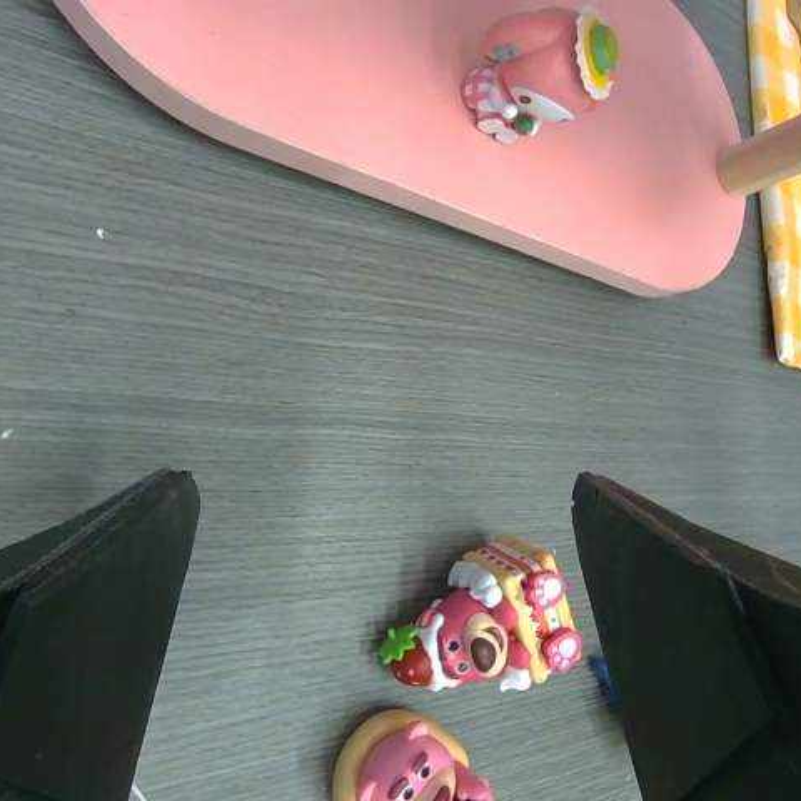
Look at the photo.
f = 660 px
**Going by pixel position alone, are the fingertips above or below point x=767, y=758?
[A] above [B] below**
[A] above

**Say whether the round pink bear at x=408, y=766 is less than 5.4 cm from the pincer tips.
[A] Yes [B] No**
[B] No

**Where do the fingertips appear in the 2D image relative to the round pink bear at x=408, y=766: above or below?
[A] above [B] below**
[A] above

